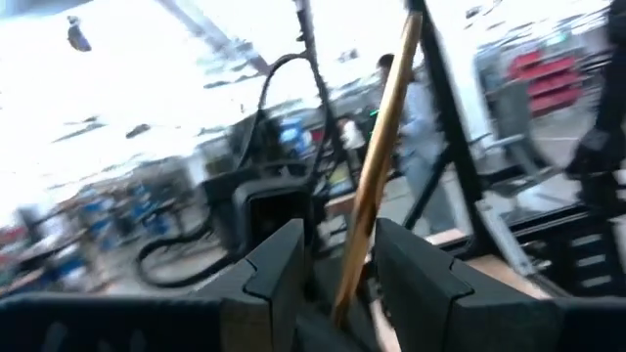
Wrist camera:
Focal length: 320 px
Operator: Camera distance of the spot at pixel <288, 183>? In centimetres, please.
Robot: approximately 21.8 centimetres
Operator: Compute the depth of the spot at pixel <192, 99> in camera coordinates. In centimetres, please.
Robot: approximately 371.0 centimetres
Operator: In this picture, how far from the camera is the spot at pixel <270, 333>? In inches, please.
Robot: approximately 2.2 inches
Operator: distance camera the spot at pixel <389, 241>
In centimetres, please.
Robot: approximately 8.8 centimetres
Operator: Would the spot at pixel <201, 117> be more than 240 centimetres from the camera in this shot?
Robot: yes
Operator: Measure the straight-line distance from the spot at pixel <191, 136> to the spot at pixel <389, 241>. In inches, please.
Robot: approximately 160.0 inches
